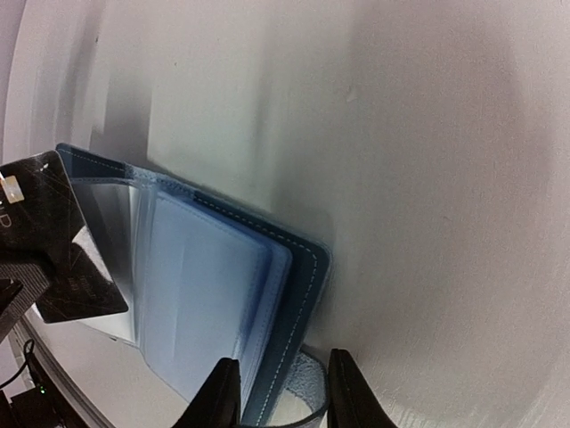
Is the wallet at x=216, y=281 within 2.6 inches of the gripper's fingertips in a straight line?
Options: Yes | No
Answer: Yes
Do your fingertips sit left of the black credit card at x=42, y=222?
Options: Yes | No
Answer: No
